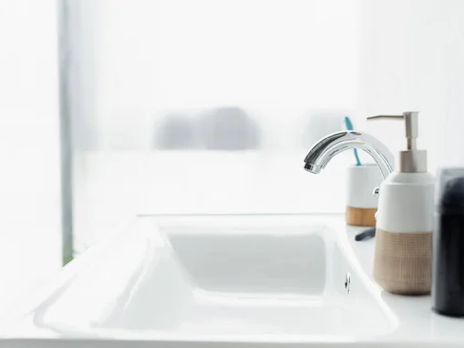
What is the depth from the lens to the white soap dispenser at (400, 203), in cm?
63.2
